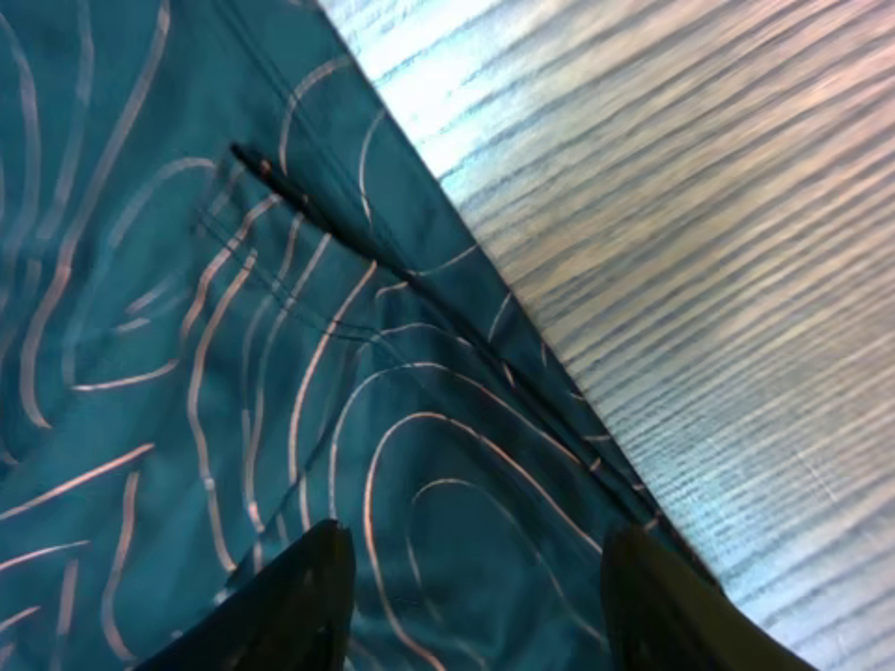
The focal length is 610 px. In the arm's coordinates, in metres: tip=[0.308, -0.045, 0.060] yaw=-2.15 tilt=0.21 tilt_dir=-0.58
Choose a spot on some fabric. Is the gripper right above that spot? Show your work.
Fabric: at (209, 362)
Going straight down, the gripper lands at: (476, 410)
Gap right in the picture: about -0.071 m
Gap up in the picture: about 0.012 m
Picture right, in the arm's axes = (cos(yaw), sin(yaw)) = (cos(-2.15), sin(-2.15)) = (-0.547, -0.837)
Picture up, in the arm's axes = (-sin(yaw), cos(yaw)) = (0.837, -0.547)
Move = gap right * picture right + gap up * picture up = -0.071 * (-0.547, -0.837) + 0.012 * (0.837, -0.547) = (0.049, 0.053) m
Goal = tip + move = (0.308, -0.045) + (0.049, 0.053) = (0.357, 0.008) m
Distance to move = sqrt(0.049^2 + 0.053^2) = 0.072 m
Lined up (within 0.02 m)? 0.072 >= 0.02, so no
